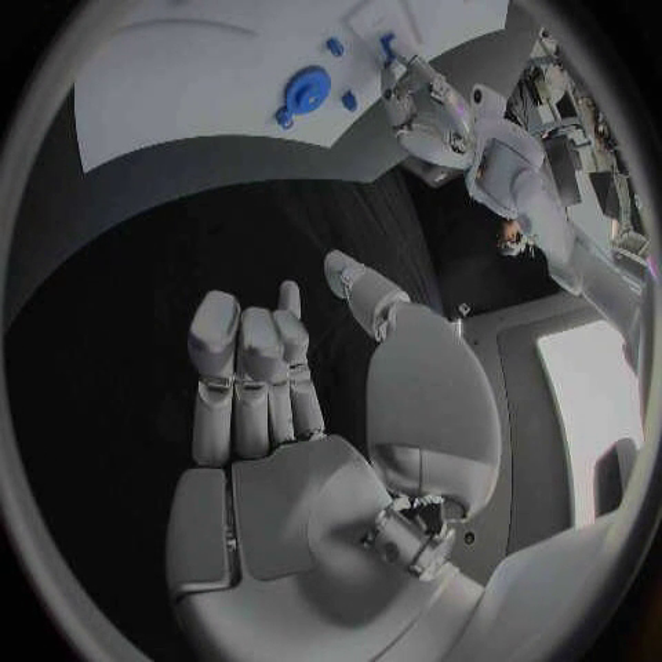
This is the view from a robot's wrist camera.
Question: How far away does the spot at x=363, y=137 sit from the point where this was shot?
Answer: 13.1in.

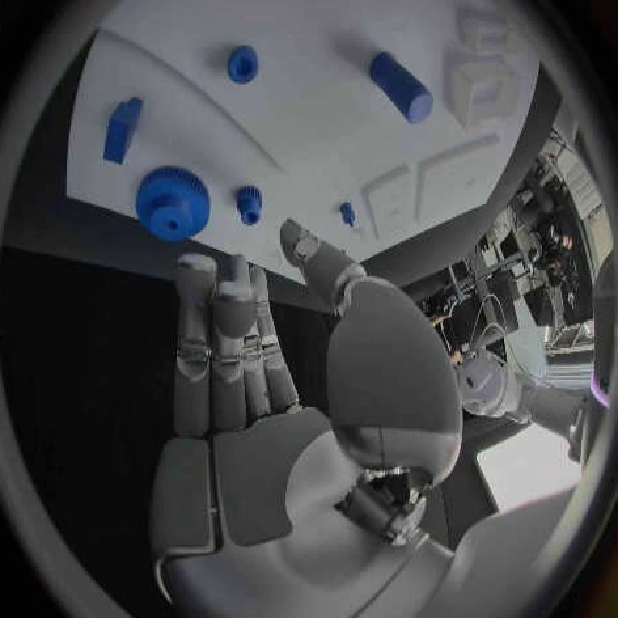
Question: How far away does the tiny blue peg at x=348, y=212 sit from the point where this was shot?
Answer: 6.9in.

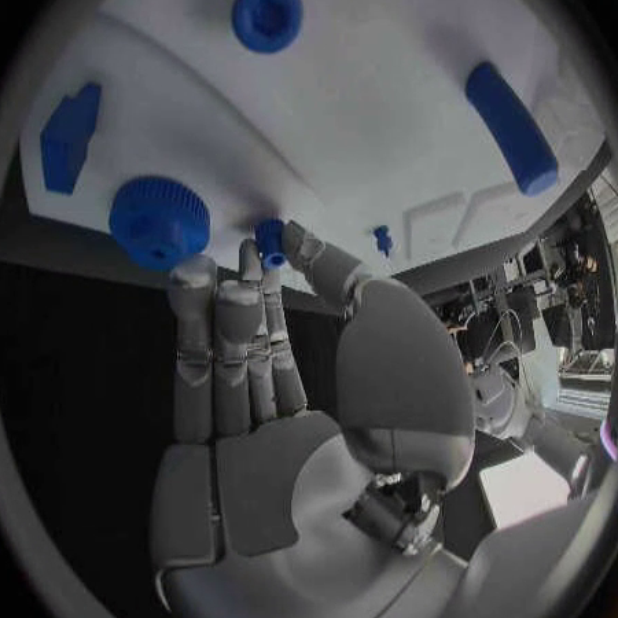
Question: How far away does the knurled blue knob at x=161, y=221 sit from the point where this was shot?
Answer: 2.8in.

